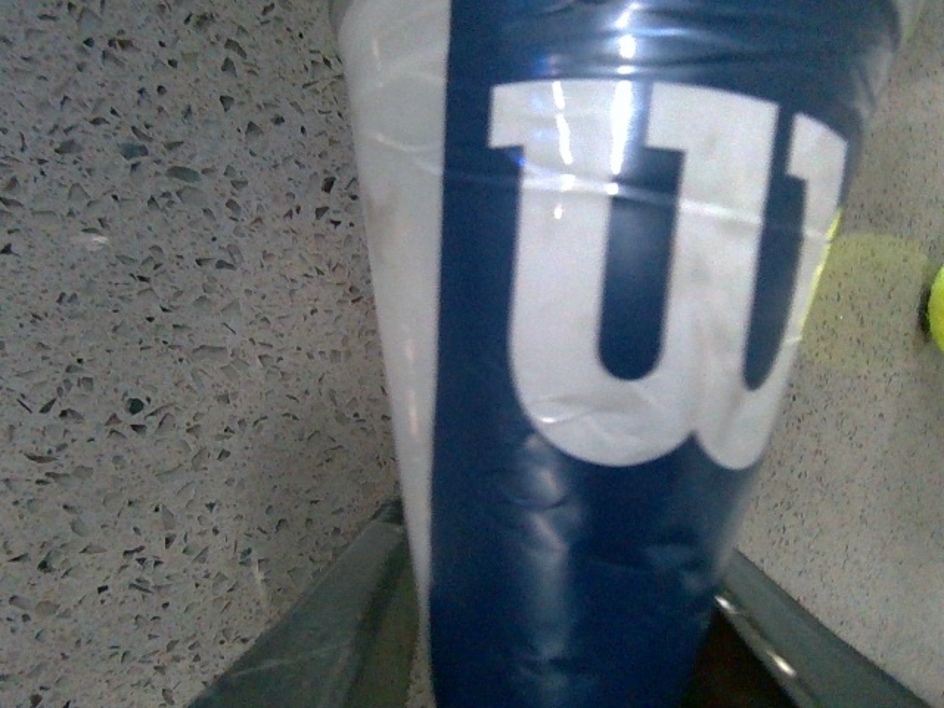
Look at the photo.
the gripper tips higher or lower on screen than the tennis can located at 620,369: Lower.
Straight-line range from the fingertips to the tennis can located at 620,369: 48 mm.
